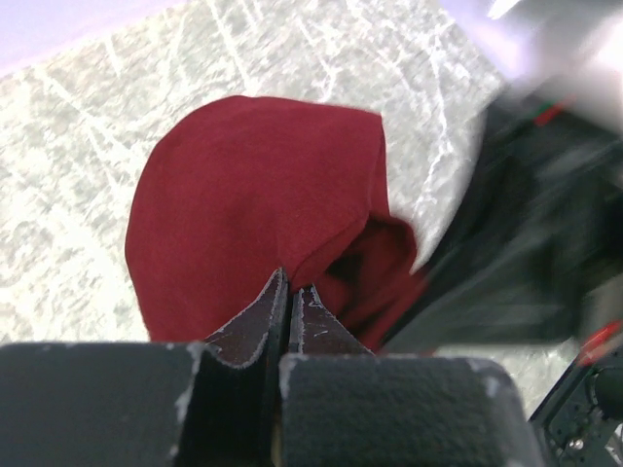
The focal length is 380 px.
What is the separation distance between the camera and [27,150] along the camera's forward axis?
416 mm

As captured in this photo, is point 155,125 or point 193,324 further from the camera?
point 155,125

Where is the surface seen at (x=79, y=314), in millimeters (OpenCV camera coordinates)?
(-235, 80, 385)

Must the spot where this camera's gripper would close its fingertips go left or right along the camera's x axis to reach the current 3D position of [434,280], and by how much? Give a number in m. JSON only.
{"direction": "right", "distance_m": 0.060}

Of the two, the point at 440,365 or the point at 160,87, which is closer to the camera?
the point at 440,365

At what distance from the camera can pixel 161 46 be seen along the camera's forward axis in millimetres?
486

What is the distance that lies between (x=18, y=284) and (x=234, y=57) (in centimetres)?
36.8

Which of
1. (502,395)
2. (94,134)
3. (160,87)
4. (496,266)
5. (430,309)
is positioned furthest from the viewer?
(160,87)

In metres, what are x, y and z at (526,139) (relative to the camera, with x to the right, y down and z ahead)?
(0.074, -0.033, 0.130)

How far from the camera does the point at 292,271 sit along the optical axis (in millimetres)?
134

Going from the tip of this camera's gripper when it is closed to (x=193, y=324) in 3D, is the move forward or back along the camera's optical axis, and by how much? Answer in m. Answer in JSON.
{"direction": "forward", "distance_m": 0.023}

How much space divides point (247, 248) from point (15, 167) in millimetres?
395

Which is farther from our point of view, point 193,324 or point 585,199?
point 193,324

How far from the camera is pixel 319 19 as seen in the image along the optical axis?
55.6 centimetres

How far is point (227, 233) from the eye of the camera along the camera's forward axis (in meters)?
0.164

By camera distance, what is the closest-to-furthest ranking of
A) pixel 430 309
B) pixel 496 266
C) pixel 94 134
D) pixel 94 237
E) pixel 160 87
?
1. pixel 496 266
2. pixel 430 309
3. pixel 94 237
4. pixel 94 134
5. pixel 160 87

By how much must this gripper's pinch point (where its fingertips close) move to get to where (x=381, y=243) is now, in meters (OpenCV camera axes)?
(0.040, -0.014, 0.037)

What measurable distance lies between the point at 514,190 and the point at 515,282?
0.035 meters

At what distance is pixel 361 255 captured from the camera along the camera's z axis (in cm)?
18.3

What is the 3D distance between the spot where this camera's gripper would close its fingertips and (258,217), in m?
0.031

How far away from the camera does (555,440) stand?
0.456m

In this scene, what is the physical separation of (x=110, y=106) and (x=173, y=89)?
3.05 inches

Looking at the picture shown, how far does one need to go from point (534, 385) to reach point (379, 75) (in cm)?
46.8

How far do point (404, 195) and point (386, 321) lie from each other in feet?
1.163

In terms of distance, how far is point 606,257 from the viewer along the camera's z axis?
13.1 centimetres

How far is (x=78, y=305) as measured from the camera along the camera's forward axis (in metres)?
0.387

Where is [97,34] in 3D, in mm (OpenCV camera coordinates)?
(-265, -251, 470)
